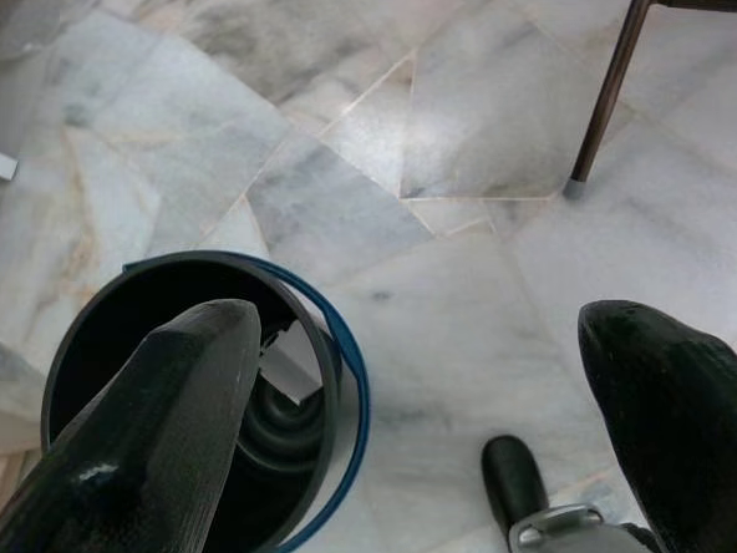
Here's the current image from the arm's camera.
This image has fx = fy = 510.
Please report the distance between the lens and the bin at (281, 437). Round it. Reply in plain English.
72 cm from the camera.
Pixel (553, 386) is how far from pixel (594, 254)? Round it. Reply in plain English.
My estimate is 19 cm.
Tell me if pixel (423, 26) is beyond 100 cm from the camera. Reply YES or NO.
NO
